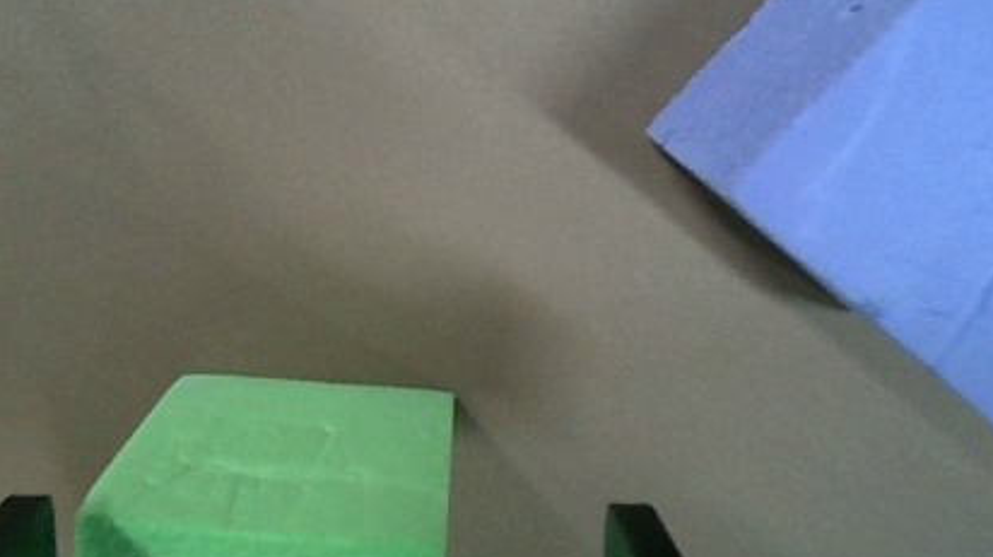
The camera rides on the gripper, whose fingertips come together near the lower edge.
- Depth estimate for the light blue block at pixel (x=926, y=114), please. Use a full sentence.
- The light blue block at pixel (x=926, y=114) has a depth from the camera of 4.9 inches.
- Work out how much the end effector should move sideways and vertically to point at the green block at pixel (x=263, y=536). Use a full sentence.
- For the TCP to aim directly at the green block at pixel (x=263, y=536), the required in-plane correction is 0.3 inches left and 0.5 inches up.
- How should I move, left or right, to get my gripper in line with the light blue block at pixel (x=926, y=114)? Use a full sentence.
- With the gripper as reference, the light blue block at pixel (x=926, y=114) sits to the right.
